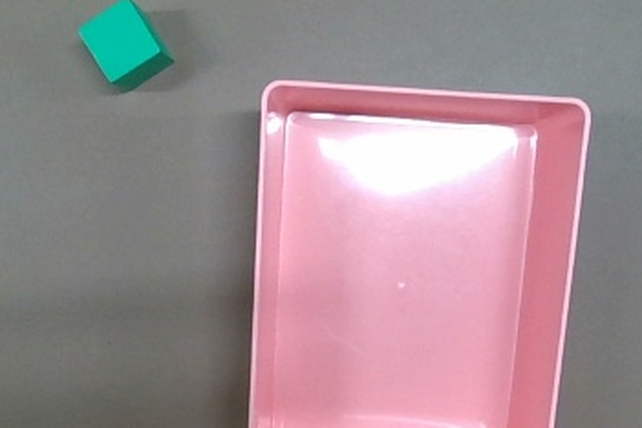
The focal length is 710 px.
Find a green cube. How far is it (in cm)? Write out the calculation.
Position in the image: (121, 41)
Edges: (103, 13), (148, 80)
Size in pixels = sqrt((148 - 103)^2 + (80 - 13)^2) = 81 px
Real size ≈ 6.1 cm
Depth = focal length * real size / size in pixels = 710 * 6.1 / 81 = 53.5 cm
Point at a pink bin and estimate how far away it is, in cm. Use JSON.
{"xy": [419, 209], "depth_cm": 62.4}
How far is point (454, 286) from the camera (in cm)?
63.7
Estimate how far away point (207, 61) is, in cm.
60.4
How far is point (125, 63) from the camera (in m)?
0.561
